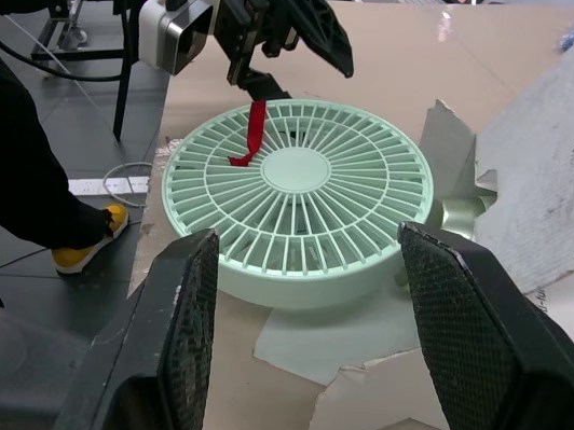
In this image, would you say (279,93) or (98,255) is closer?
(279,93)

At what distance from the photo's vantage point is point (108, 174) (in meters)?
1.217

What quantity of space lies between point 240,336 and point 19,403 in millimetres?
204

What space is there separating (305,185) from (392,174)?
0.149 ft

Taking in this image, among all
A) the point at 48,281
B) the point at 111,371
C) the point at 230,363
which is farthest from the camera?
the point at 48,281

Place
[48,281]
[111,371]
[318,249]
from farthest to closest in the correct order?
[48,281], [318,249], [111,371]

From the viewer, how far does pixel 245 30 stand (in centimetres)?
26.4

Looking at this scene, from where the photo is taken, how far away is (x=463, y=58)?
53.9 cm

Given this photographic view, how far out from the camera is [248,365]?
0.776 feet

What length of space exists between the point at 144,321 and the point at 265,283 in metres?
0.116

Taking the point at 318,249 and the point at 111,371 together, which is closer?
the point at 111,371

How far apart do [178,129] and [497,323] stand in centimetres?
36.0

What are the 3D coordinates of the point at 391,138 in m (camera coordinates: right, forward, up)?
(0.058, 0.237, 0.043)

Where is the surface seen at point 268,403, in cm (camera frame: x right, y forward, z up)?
(-1.0, 22.3, -9.7)

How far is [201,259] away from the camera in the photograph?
0.261 feet

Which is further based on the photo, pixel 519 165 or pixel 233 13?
pixel 233 13

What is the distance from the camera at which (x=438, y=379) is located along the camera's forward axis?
0.083 meters

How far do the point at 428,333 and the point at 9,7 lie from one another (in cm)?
32.0

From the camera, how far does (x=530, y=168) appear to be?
0.600ft

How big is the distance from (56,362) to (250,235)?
27.8cm

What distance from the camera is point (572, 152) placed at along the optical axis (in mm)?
156

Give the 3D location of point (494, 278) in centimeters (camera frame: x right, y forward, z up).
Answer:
(3.4, 7.0, -1.0)

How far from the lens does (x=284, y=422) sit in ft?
0.711
